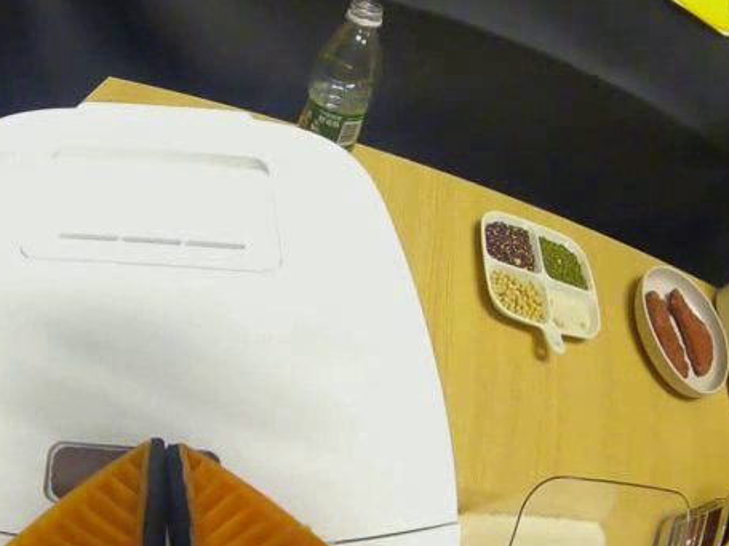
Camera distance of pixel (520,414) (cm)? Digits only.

41.5

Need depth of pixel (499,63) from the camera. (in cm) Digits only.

55.5

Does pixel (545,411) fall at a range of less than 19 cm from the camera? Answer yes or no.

no

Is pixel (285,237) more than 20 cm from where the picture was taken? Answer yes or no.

yes

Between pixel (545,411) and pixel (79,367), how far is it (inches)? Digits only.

15.5

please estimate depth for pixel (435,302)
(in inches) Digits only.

18.2

